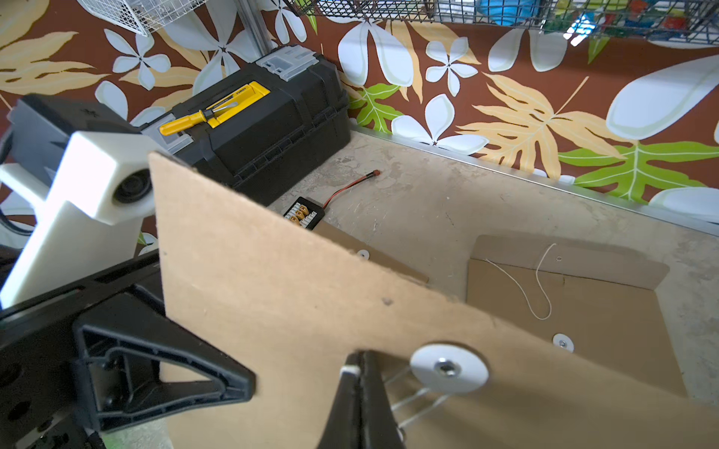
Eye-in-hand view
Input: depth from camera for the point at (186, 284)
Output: 11 cm
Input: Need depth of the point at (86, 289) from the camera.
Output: 13 cm
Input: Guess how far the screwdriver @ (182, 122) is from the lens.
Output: 43 cm
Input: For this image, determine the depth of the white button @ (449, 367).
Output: 9 cm
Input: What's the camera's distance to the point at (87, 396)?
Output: 12 cm
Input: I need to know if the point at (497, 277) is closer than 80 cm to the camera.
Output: Yes
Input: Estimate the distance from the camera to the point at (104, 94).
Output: 45 cm
